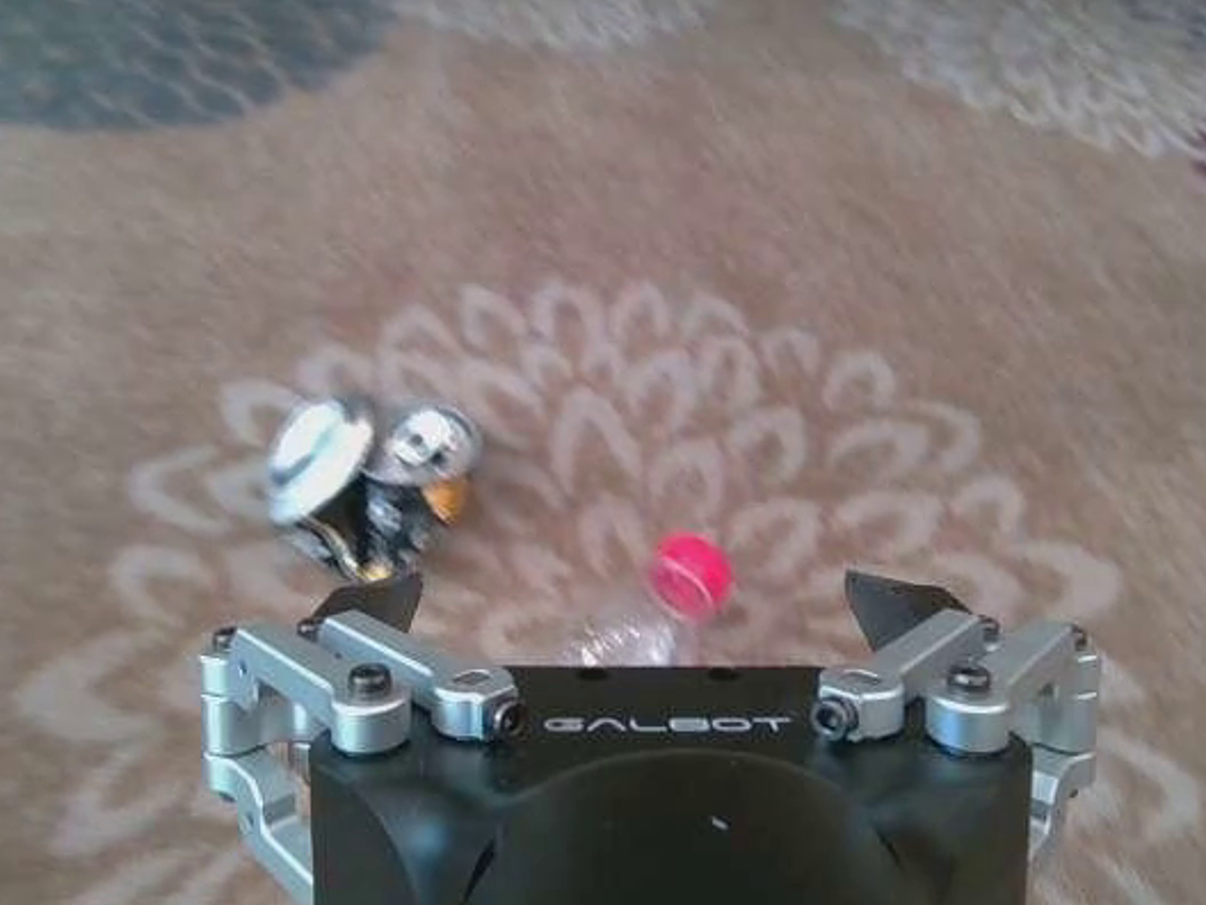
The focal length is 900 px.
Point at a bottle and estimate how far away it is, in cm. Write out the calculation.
Pixel: (652, 627)
Edges: (626, 592), (693, 655)
Span in pixels = √((693 - 626)² + (655 - 592)²) = 92 px
True span ≈ 3.9 cm
Depth = focal length · true span / span in pixels = 900 · 3.9 / 92 = 38.2 cm
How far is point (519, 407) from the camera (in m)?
0.450
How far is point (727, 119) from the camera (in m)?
0.664
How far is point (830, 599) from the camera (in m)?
0.393
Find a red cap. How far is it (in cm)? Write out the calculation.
Pixel: (690, 577)
Edges: (656, 552), (725, 598)
Span in pixels = √((725 - 656)² + (598 - 552)²) = 83 px
True span ≈ 3.2 cm
Depth = focal length · true span / span in pixels = 900 · 3.2 / 83 = 34.7 cm
